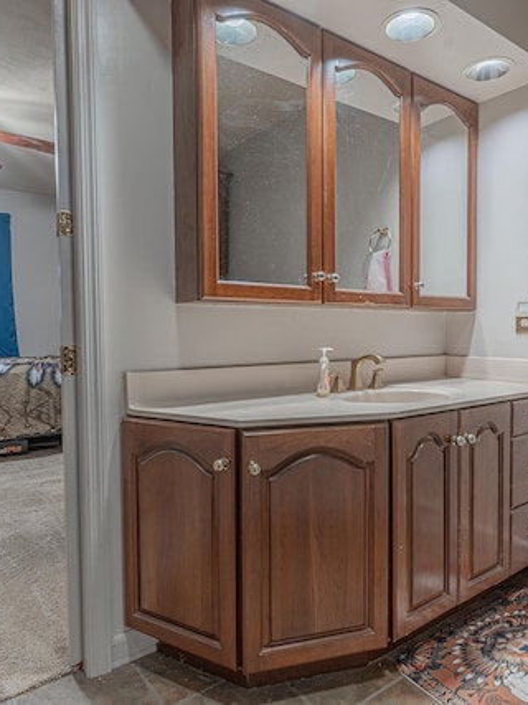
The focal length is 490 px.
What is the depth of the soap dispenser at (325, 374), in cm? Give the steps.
Edge pixels: (327, 347), (323, 396)
Actual size ≈ 19.0 cm
Apparent size = √((327 - 323)² + (396 - 347)²) = 49 px
Distance = focal length × actual size / apparent size = 490 × 19.0 / 49 = 190.0 cm
